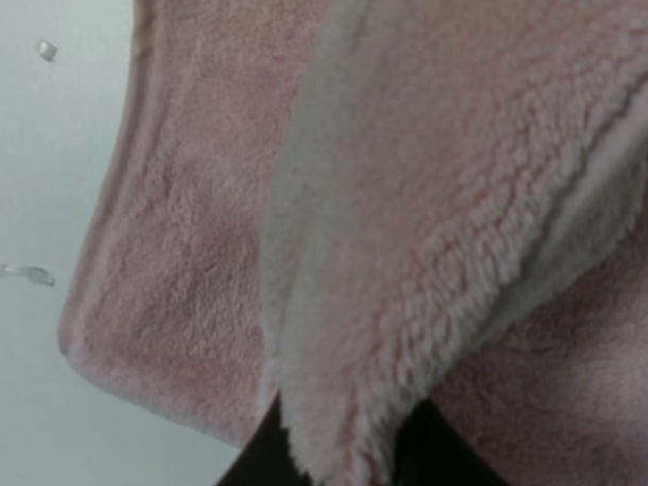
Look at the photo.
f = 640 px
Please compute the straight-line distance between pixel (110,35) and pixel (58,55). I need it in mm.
19 millimeters
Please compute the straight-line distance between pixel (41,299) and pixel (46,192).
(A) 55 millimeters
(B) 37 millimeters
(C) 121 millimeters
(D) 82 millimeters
B
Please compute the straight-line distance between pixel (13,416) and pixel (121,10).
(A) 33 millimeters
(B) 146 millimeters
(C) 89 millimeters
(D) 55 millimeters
B
